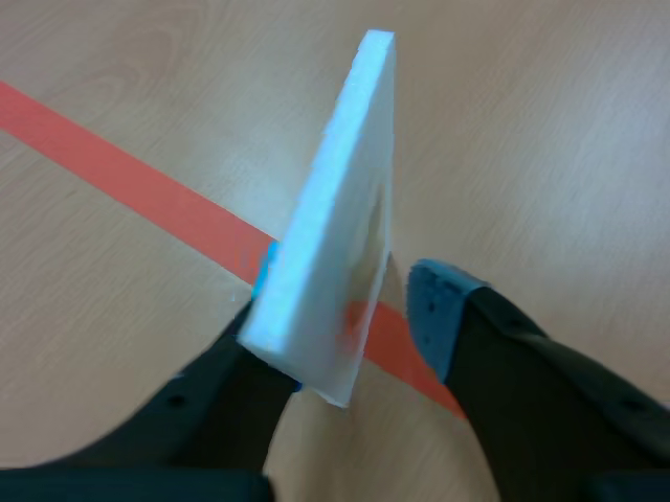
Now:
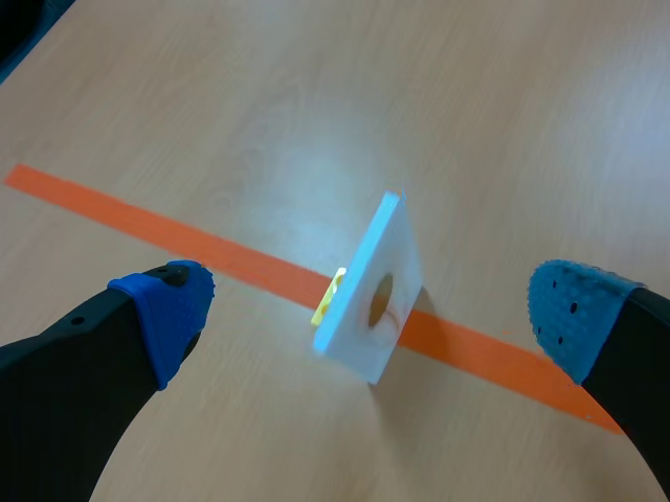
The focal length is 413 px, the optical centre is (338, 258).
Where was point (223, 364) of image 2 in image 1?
[46, 295]
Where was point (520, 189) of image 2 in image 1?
[479, 141]
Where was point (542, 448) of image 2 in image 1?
[440, 467]
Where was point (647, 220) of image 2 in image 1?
[620, 204]
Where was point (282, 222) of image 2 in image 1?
[173, 127]
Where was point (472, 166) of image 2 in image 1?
[426, 104]
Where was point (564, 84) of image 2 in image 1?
[554, 31]
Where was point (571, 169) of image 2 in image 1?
[542, 129]
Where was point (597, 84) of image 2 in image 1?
[591, 38]
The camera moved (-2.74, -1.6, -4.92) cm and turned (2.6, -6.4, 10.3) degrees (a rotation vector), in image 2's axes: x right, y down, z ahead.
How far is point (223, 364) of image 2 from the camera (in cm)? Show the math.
Match in image 1: (46, 295)
Lens distortion: small
Without the rotation = (46, 295) rotated by (-2.6, 6.4, -10.3) degrees = (120, 355)
Shift in x = 120 - 223 = -103 px
Pixels from centre = 120 - 338 = -218 px
Depth = (focal length * move right - pixels from centre * move ahead) / shift = (413 * (-2.74) - (-218) * (-4.92)) / (-103) = (-1131.62 - 1072.56) / (-103) = -2204.18 / (-103) = 21.4 cm
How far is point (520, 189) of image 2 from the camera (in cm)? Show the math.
Match in image 1: (479, 141)
Lens distortion: small
Without the rotation = (479, 141) rotated by (-2.6, 6.4, -10.3) degrees = (507, 128)
Shift in y = 128 - 189 = -61 px
Pixels from centre = 128 - 258 = -130 px
Depth = (focal length * move down - pixels from centre * move ahead) / shift = (413 * (-1.6) - (-130) * (-4.92)) / (-61) = (-660.8 - 639.6) / (-61) = -1300.4 / (-61) = 21.3 cm
